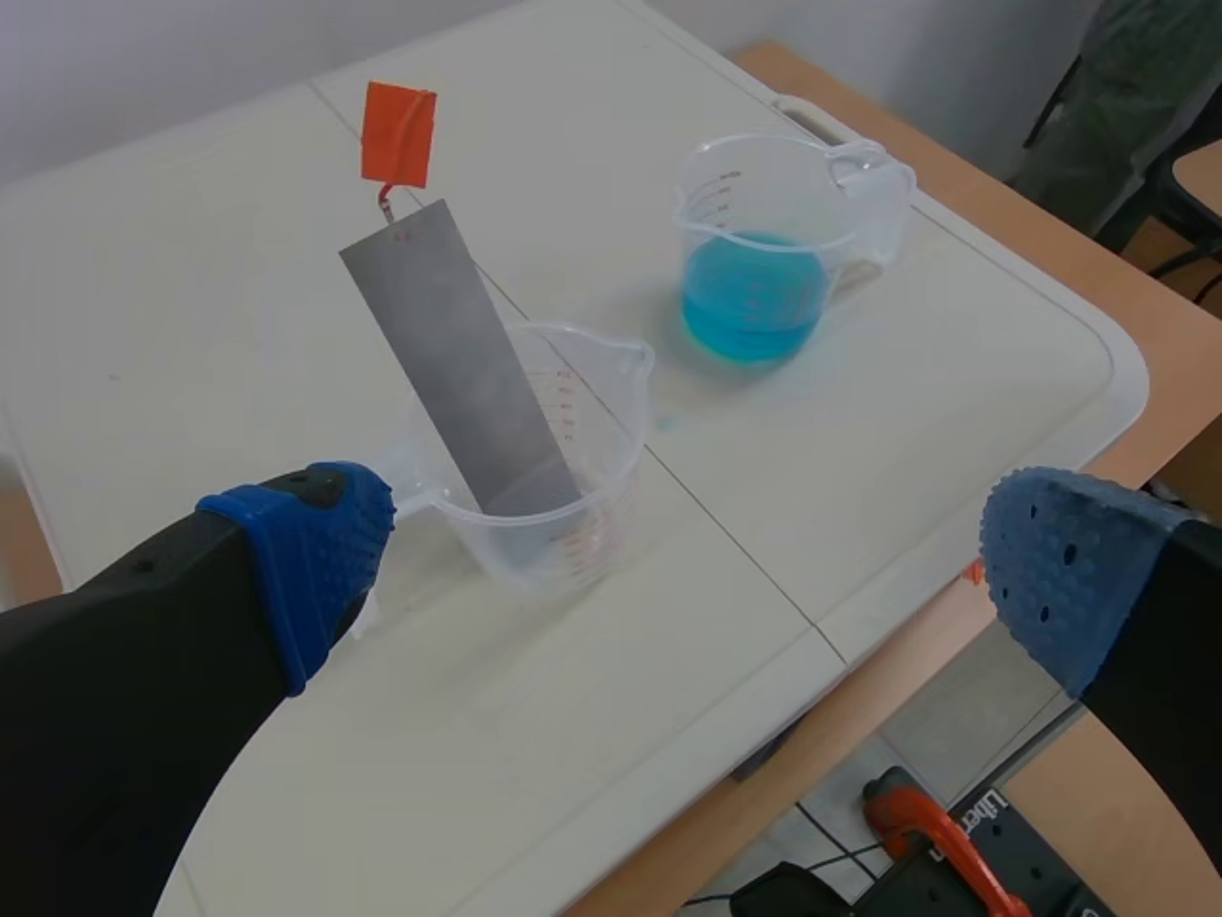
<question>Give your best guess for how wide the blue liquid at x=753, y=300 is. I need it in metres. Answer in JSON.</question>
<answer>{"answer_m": 0.070}</answer>
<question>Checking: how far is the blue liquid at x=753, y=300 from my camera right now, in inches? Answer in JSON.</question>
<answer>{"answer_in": 14.3}</answer>
